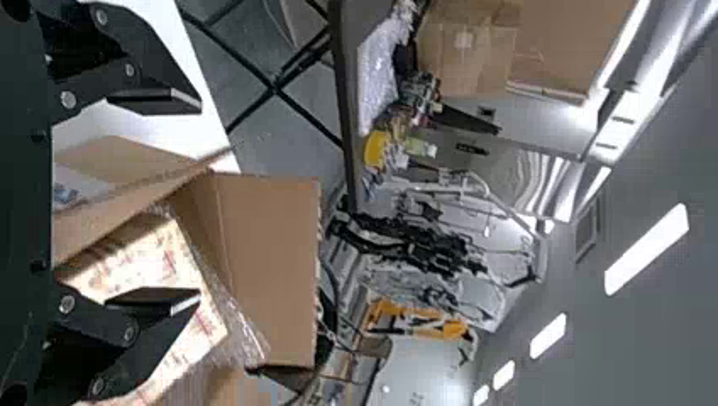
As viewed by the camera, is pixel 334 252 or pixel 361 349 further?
pixel 361 349

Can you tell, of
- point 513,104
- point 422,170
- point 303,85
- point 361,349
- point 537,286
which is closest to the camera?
point 303,85

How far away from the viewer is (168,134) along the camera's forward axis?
0.346 m

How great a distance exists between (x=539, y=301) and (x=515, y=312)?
1301 millimetres

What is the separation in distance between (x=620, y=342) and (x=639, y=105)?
83.48 inches

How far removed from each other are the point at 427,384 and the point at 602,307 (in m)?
6.049

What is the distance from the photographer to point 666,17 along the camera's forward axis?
105.44 inches

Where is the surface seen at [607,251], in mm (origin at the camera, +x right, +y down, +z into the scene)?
(2762, 557, 4053)

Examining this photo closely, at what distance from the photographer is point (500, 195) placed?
4639 mm

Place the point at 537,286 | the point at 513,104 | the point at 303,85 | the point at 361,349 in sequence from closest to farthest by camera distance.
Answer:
the point at 303,85 < the point at 361,349 < the point at 513,104 < the point at 537,286

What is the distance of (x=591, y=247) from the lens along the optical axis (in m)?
4.458

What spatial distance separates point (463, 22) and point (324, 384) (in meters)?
4.351

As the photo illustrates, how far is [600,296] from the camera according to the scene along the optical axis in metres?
3.911

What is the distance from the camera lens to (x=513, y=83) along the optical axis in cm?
309.9

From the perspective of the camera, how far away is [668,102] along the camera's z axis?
3.616 meters

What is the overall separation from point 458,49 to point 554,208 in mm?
4203

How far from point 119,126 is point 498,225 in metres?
6.106

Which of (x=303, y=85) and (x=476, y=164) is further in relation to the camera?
(x=476, y=164)

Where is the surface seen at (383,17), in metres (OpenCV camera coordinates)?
(0.062, -0.474, 0.937)

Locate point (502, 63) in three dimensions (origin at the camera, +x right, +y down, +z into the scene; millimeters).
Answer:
(501, -486, 1281)

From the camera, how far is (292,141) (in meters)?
2.280

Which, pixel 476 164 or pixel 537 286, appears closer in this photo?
pixel 476 164

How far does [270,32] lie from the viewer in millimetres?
1752
